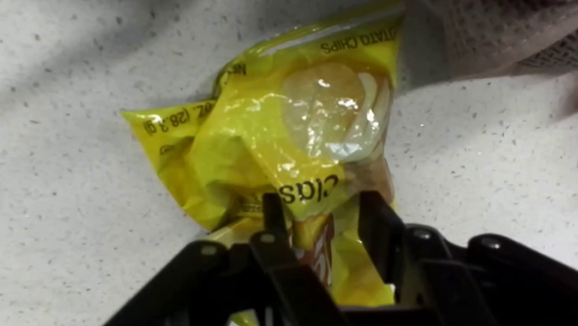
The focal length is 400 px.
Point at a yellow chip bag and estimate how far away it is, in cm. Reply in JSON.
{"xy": [284, 134], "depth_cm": 15.2}
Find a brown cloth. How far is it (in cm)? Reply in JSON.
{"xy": [519, 25], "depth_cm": 13.2}
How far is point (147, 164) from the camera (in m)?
0.19
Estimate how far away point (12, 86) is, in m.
0.16
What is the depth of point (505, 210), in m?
0.23
